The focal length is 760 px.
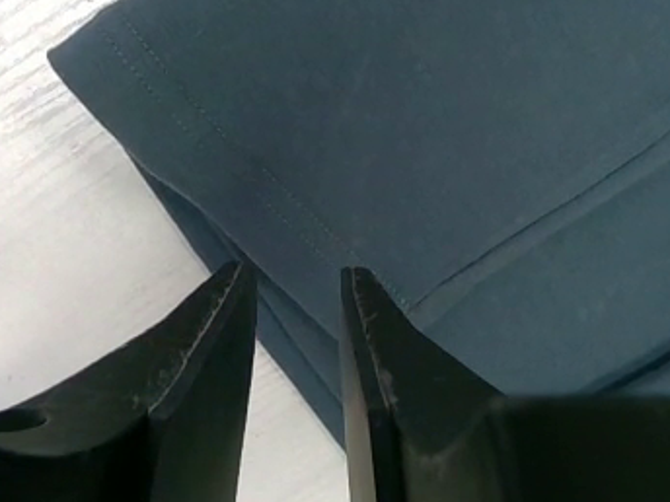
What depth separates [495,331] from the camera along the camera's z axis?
0.231 m

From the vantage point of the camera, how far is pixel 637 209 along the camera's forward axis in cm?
22.4

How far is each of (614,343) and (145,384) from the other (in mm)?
184

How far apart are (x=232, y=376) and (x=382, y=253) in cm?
9.5

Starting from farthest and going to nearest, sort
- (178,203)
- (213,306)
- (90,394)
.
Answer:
(178,203)
(213,306)
(90,394)

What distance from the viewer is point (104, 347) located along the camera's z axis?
0.223 m

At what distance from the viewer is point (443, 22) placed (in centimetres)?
20.2

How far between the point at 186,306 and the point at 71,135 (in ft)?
0.345

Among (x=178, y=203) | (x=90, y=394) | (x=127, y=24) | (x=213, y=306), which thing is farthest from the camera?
(x=178, y=203)

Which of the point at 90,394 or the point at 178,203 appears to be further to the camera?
the point at 178,203

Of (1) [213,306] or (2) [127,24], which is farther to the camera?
(2) [127,24]

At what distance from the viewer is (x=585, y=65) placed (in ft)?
0.686

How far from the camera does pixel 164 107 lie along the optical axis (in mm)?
195

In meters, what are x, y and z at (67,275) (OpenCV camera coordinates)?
(-0.076, 0.007, 0.216)

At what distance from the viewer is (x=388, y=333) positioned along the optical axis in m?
0.106

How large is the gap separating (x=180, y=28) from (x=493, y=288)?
116 millimetres

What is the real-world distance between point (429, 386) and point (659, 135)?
162mm

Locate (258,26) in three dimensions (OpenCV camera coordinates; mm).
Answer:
(-20, -58, 193)

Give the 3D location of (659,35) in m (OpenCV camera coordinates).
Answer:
(0.091, -0.060, 0.209)

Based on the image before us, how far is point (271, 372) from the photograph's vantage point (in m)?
0.231

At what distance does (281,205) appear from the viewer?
8.34 inches

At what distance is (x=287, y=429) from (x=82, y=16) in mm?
133
